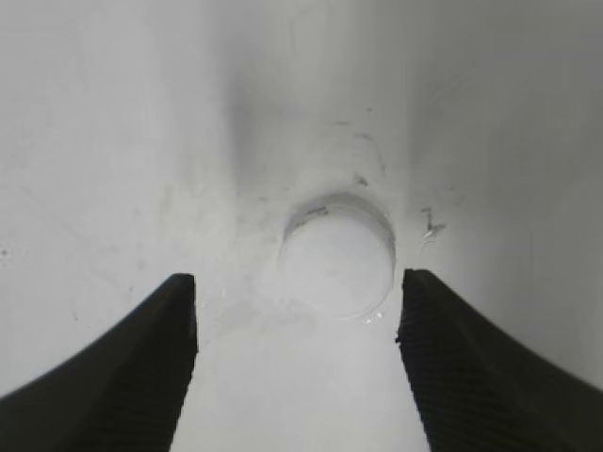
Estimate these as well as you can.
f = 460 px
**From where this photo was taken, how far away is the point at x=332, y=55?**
The camera is 13.4 centimetres from the point at x=332, y=55.

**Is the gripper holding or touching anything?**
No, the gripper's fingers are open and don't appear to be holding anything.

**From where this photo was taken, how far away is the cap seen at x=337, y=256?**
Somewhere near 15.2 centimetres.

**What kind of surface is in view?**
A pale, scuffed surface with dark marks

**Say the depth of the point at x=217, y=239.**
Depth: 16.1 centimetres.

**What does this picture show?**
A round white object, like a cap or disc, sits on a pale, scuffed surface between two dark gripper fingers at the bottom of the view.

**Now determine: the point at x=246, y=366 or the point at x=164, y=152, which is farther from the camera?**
The point at x=246, y=366 is more distant.

